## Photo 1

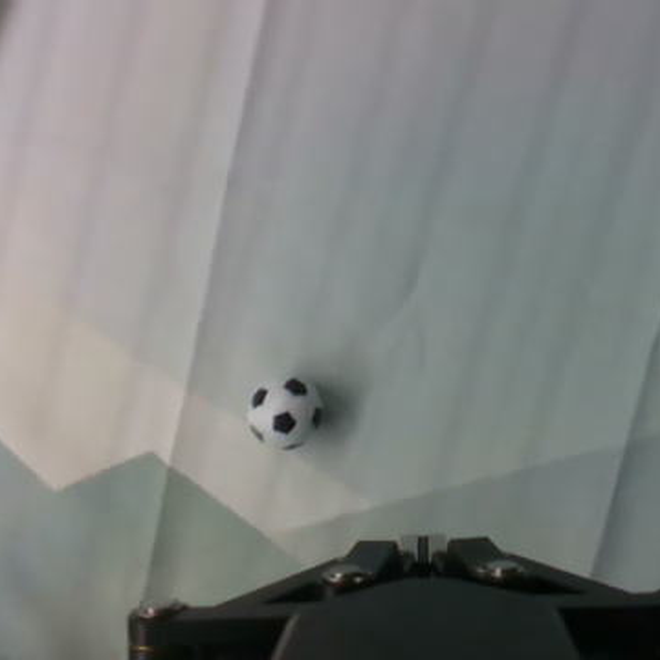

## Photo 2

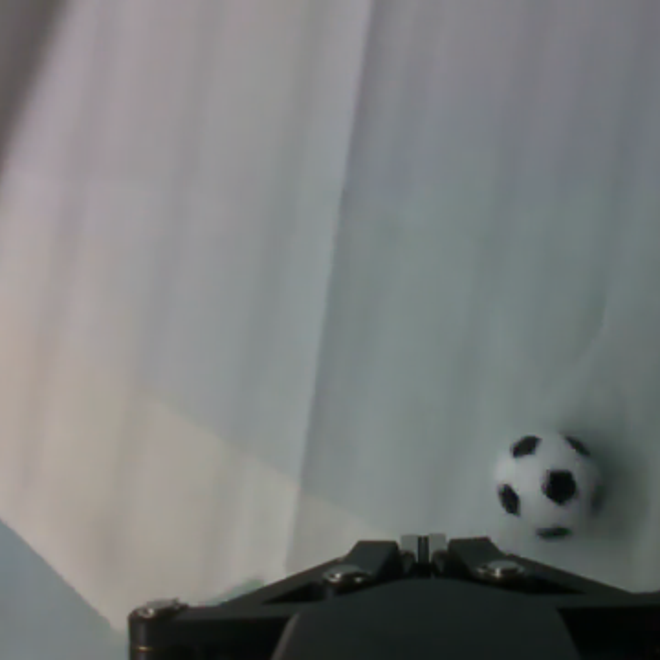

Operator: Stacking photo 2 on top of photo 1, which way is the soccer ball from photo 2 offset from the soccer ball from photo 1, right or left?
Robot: right
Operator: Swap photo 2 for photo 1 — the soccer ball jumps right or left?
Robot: left
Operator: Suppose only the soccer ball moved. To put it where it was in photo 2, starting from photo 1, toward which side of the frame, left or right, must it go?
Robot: right
